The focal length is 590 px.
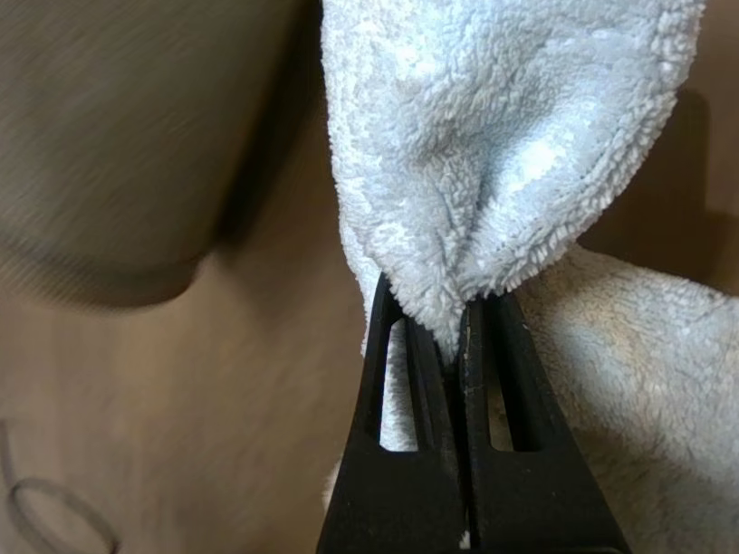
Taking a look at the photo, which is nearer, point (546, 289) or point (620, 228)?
point (546, 289)

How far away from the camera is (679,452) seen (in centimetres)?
11.9

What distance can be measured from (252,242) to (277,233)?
20mm

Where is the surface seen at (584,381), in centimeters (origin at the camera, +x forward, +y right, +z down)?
(12.2, 4.6, 2.3)

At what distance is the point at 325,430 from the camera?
31.6 cm

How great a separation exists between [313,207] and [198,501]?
0.250 metres

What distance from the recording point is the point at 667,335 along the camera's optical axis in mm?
124

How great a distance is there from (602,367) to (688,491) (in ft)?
0.105

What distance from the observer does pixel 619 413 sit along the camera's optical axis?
0.121m

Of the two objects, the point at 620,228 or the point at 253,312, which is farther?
the point at 253,312

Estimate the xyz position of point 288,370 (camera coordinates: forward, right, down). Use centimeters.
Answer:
(31.7, -4.4, 5.2)

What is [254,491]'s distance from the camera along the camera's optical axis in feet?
1.205

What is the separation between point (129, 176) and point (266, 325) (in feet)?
0.390

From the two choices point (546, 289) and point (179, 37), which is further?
point (179, 37)

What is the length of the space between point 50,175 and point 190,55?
6.4 cm

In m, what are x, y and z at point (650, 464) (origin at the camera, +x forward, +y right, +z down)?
(0.120, 0.060, 0.040)

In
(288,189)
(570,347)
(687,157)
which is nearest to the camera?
(570,347)

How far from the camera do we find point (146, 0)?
0.184 m

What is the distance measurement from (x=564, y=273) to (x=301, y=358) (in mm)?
201

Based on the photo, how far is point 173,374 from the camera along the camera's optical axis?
0.389 meters

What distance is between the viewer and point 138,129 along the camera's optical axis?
0.210m

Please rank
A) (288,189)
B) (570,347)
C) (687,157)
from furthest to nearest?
(288,189) > (687,157) > (570,347)

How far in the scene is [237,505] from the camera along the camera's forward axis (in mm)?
381
